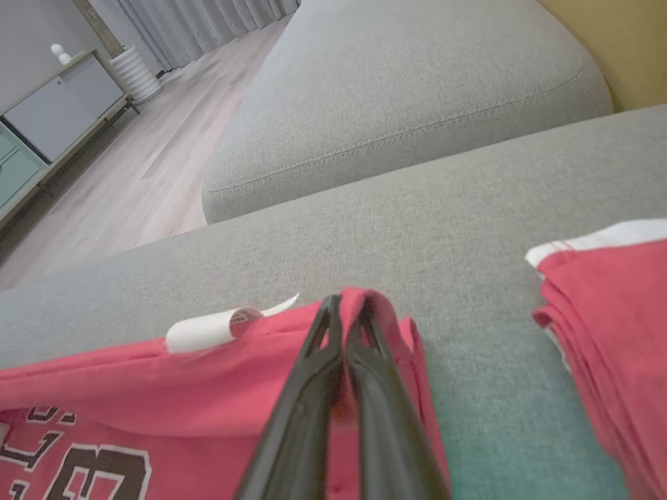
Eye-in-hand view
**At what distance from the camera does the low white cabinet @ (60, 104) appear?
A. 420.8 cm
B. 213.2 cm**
B.

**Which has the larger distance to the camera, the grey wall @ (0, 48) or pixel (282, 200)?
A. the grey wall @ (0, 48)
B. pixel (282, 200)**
A.

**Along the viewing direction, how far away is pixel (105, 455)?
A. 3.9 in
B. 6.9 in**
B.

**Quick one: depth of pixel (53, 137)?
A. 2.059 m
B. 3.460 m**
A.

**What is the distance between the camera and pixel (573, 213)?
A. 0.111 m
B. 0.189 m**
B.

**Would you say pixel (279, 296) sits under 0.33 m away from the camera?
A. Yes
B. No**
A.

